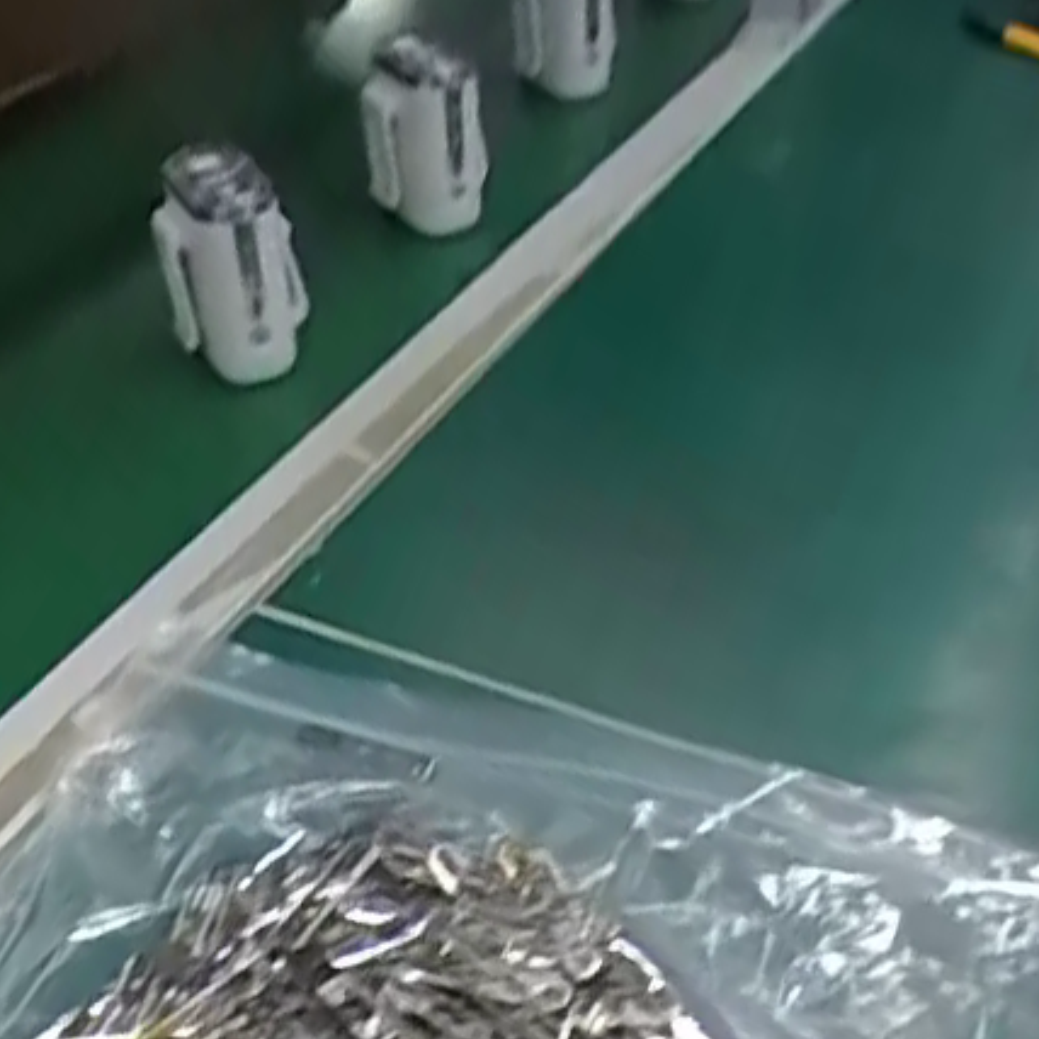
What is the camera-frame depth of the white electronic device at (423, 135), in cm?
74.2
